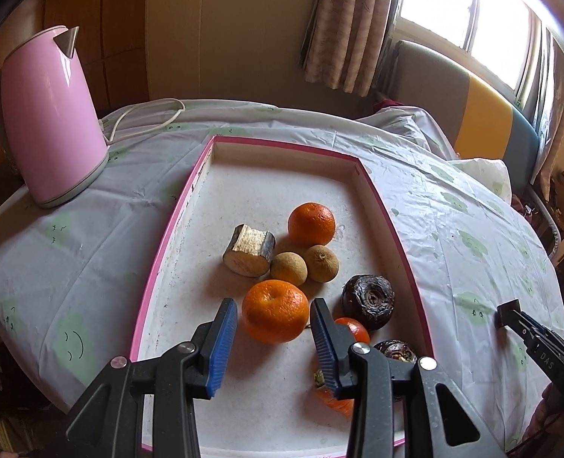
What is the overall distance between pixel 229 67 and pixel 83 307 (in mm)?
1385

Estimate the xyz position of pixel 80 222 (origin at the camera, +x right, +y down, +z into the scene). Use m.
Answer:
(-0.222, -0.011, 0.185)

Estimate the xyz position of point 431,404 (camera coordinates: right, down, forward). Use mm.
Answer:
(44, 50, 41)

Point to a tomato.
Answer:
(353, 329)

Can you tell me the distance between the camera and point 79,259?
0.508ft

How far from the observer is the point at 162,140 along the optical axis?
0.304 meters

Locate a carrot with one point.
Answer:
(334,401)

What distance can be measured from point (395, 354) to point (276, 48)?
1.338 meters

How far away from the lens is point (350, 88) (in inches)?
34.63

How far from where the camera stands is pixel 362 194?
260mm

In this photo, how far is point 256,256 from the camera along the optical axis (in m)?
0.151

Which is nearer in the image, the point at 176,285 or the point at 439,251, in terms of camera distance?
the point at 176,285

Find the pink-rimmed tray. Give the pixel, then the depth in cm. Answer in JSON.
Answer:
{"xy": [383, 214], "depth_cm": 21.6}

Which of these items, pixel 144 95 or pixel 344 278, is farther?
pixel 144 95

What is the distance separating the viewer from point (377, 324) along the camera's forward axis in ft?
0.459

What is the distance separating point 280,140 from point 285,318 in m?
0.283

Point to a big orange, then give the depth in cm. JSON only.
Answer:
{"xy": [275, 311], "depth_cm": 11.3}

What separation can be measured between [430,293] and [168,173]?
1.046 feet

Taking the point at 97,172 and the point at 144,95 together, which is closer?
the point at 97,172

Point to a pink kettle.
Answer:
(50, 115)

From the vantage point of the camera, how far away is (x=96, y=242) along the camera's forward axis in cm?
17.1

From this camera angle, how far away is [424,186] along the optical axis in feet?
1.091

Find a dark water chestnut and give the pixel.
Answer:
[368, 296]
